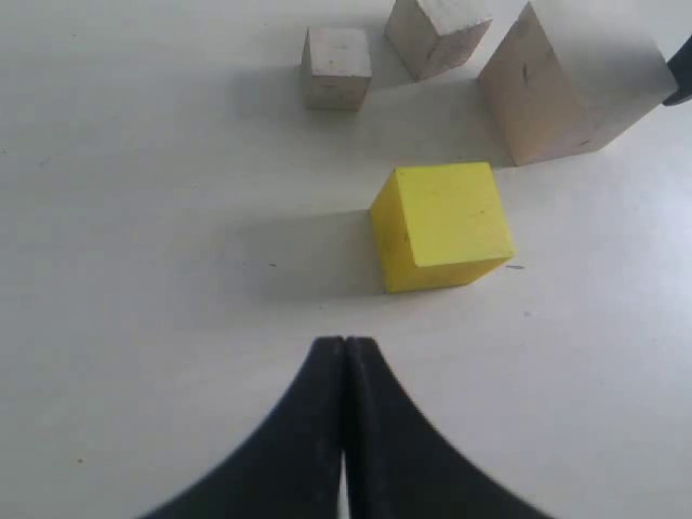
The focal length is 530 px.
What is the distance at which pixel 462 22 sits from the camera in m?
0.365

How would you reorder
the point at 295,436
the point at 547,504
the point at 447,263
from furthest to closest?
the point at 547,504 → the point at 447,263 → the point at 295,436

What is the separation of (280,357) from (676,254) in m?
0.295

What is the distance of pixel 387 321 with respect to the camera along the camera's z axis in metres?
0.331

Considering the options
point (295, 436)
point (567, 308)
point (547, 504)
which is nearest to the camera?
point (295, 436)

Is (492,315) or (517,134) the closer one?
(492,315)

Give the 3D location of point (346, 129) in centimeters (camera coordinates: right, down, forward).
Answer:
(0.2, -7.5, 37.6)

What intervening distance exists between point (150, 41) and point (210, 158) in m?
0.098

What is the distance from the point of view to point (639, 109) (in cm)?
35.1

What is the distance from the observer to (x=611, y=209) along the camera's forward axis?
39.4 cm

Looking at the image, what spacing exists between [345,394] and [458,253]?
20.1 cm

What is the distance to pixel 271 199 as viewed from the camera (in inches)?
13.62

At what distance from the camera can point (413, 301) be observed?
13.35 inches

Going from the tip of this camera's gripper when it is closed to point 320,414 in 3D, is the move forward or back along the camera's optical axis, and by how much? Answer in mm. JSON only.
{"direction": "back", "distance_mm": 36}

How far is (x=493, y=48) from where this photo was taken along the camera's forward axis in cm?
42.8

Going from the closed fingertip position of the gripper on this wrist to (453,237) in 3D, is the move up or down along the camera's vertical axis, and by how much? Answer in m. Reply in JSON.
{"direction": "up", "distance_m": 0.031}

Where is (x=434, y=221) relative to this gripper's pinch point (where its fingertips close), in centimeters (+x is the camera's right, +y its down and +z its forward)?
(4.8, -4.0, 17.3)

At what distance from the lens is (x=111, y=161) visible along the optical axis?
33.5cm

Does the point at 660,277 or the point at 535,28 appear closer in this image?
the point at 535,28

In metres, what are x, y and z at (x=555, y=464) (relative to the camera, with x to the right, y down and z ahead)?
(0.125, 0.136, 0.319)

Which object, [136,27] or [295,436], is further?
[136,27]

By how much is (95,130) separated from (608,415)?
36.9 centimetres

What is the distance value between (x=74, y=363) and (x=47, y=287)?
0.153 ft

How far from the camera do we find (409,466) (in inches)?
2.76

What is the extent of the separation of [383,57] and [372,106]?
1.78 inches

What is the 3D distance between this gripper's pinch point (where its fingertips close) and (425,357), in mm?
218

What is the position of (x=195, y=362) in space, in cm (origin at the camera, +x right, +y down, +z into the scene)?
(-8.4, 7.2, 30.1)
